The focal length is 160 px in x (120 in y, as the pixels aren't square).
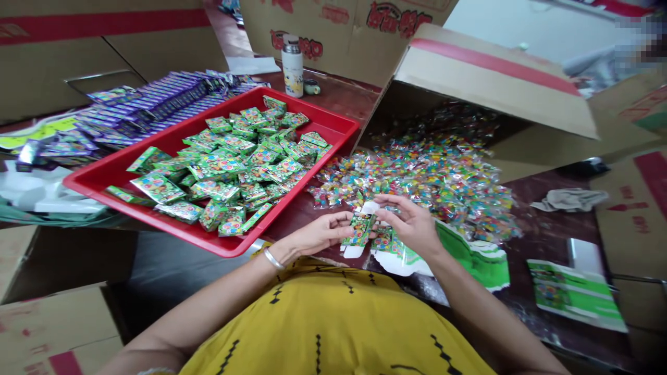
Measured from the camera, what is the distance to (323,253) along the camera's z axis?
37.3cm

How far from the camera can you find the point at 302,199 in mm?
430

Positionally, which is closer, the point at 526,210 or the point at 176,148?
the point at 176,148

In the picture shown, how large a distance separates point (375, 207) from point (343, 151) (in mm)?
308

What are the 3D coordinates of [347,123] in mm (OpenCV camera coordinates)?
(39, -304, 596)

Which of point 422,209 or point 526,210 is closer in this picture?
point 422,209

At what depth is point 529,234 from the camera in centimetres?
50.8

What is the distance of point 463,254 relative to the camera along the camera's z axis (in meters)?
0.367

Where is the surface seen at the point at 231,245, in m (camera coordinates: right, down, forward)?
(-0.218, 0.161, 0.338)

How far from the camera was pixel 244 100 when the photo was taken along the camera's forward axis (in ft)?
1.644

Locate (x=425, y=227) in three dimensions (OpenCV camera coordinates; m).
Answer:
(0.137, 0.086, 0.255)

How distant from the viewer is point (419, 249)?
0.828 ft

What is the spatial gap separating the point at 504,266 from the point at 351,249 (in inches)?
15.97

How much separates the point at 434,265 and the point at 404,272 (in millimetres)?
119

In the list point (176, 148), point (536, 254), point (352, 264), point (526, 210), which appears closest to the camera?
point (352, 264)

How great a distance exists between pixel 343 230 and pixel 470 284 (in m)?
0.215

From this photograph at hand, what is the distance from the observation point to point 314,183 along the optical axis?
460 millimetres

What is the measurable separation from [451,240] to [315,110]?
67.1 centimetres

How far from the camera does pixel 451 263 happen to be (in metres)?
0.250

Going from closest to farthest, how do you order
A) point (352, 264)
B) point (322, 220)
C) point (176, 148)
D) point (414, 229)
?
point (414, 229) < point (322, 220) < point (352, 264) < point (176, 148)

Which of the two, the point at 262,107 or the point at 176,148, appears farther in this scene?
the point at 262,107

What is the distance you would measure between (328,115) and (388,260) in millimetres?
624

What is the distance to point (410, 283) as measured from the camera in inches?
14.78
